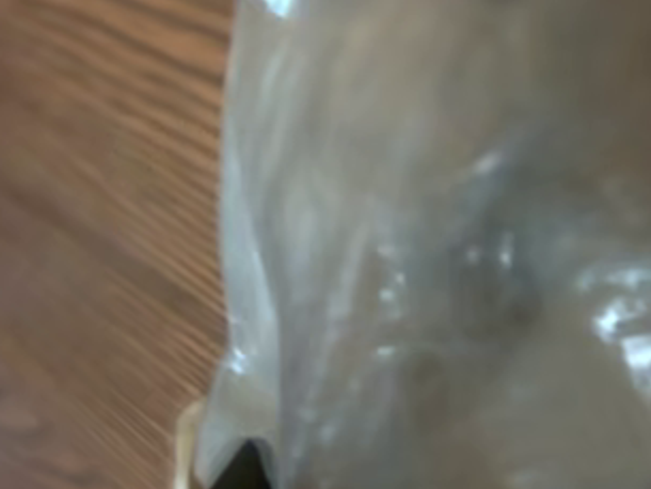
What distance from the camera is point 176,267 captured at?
184 millimetres

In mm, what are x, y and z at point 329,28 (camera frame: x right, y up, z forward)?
(1, 42, 134)

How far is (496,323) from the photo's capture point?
0.406 ft

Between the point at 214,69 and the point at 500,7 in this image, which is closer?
the point at 500,7

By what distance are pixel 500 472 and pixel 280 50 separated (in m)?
0.09

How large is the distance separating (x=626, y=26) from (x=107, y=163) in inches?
5.48

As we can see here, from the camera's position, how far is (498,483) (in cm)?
12.6

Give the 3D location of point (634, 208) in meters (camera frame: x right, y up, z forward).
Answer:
(0.049, 0.006, 0.105)

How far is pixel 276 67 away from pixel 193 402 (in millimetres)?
99

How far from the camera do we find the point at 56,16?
0.19 metres

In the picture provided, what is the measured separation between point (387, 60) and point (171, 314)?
9.8 centimetres

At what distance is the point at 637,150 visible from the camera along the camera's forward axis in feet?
0.34

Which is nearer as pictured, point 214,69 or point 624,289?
point 624,289

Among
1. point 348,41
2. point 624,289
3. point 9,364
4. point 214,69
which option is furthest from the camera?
point 9,364

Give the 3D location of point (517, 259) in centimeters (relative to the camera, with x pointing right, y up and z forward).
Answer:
(3.4, -0.3, 11.9)

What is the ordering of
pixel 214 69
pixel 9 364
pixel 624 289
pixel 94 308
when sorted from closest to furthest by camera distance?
pixel 624 289
pixel 214 69
pixel 94 308
pixel 9 364

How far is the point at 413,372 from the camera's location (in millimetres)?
132

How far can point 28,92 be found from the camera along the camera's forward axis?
209 millimetres

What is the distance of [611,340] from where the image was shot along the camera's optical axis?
11.2 centimetres

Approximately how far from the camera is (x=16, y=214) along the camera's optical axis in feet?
0.76

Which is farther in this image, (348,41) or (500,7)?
(348,41)

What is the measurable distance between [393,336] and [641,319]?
46mm

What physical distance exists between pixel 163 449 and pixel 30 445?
0.289 feet
